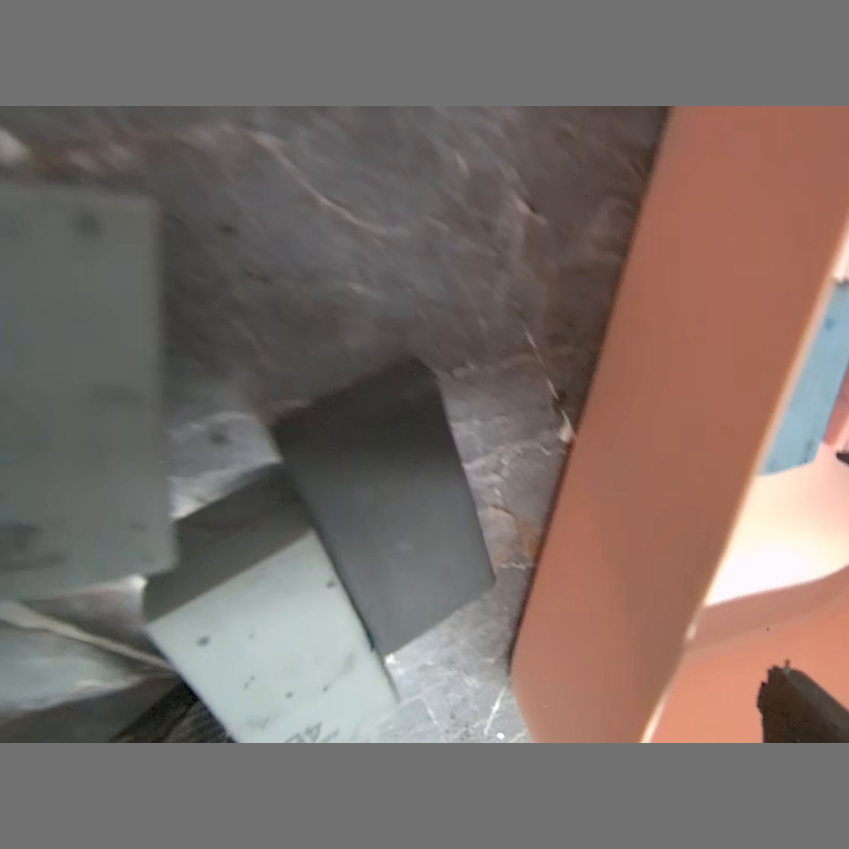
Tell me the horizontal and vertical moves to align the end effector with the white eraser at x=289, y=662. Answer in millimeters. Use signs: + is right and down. -31, -15
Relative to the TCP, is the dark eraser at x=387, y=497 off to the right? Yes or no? No.
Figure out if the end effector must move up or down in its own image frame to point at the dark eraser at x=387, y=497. up
